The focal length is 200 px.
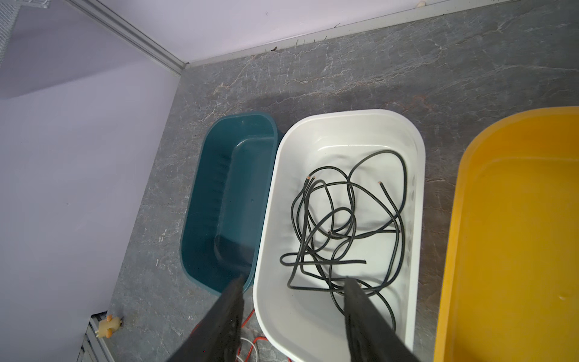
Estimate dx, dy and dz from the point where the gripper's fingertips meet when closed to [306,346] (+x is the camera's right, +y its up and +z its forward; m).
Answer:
(0.015, -0.119, 0.118)

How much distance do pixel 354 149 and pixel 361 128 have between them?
0.124 feet

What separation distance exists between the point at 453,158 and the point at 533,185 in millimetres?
62

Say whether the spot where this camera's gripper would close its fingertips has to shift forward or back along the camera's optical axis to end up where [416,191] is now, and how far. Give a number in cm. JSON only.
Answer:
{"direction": "forward", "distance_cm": 8.2}

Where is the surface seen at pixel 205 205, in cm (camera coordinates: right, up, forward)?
(-15.5, -5.2, 35.9)

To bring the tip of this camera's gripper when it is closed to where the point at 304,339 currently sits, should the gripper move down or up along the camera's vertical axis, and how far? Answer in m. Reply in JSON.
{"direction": "down", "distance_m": 0.119}

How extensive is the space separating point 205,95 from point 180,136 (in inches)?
4.81

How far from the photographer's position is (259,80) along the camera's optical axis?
16.31 inches

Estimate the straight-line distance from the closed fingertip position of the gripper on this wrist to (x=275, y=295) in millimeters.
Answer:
182

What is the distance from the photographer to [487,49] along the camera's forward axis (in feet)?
0.740

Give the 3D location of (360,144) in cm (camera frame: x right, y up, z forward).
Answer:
(8.9, 3.6, 26.7)

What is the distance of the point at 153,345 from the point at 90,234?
0.332 meters

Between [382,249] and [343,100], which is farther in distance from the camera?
[343,100]

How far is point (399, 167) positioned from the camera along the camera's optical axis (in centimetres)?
24.1

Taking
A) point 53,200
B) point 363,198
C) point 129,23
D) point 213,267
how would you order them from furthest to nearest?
point 129,23 → point 53,200 → point 213,267 → point 363,198

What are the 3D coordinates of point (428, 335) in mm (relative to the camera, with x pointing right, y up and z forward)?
(135, -150, 201)

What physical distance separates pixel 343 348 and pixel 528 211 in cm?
21.4

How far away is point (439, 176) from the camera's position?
22.4 cm

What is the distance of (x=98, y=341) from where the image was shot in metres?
0.528

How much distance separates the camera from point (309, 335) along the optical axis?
22.9 centimetres

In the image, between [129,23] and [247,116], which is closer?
[247,116]

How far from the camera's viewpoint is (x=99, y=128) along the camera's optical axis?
0.525 m

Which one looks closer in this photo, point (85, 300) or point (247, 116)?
point (247, 116)

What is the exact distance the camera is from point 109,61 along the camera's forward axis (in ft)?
1.712

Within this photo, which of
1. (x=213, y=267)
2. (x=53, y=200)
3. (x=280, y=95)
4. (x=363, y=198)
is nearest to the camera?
(x=363, y=198)

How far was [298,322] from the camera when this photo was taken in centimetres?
24.4

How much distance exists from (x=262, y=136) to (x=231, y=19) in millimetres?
253
